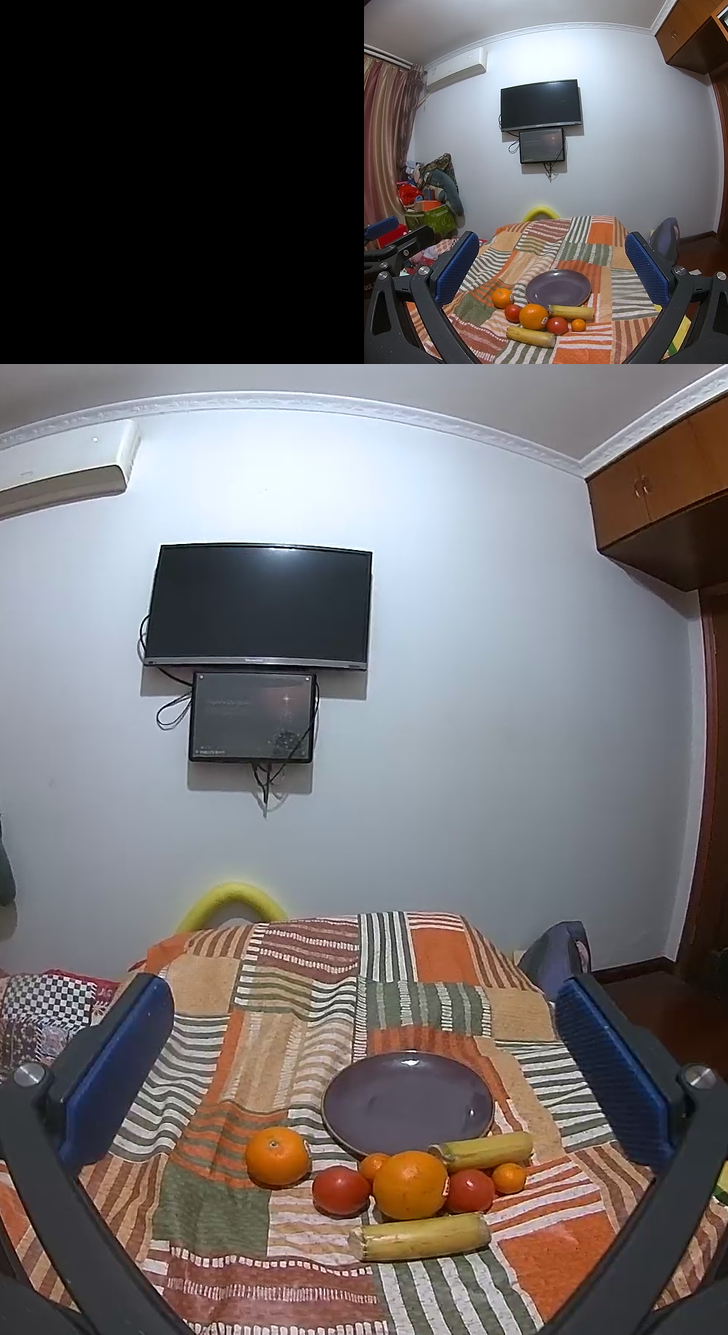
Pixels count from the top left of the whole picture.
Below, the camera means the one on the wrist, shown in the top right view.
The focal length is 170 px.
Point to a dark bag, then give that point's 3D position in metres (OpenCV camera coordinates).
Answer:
[667,238], at (1.058, 0.490, 1.181)

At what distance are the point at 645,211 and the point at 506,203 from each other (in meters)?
1.357

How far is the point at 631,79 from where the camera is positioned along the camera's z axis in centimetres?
132.2

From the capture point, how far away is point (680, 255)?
121.9cm

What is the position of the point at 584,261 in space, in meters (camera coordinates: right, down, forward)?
(0.141, 0.297, 0.583)

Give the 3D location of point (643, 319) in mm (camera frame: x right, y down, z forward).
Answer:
(231, 331, 266)

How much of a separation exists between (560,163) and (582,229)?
2.690 feet

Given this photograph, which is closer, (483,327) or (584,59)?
(483,327)

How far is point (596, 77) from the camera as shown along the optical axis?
1.376 meters

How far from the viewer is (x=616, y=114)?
139.6 cm

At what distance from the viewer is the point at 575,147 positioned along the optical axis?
1489mm

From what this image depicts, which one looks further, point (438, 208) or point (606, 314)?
point (438, 208)

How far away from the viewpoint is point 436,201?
1470mm

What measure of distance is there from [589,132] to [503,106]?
832mm

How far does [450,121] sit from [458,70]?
1.956ft

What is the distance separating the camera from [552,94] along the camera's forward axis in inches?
54.93

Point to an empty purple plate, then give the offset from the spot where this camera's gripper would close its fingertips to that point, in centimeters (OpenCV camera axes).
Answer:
(558,287), offset (2.9, 28.1, 32.6)

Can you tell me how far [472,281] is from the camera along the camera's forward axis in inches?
18.84

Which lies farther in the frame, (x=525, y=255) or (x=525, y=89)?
(x=525, y=89)
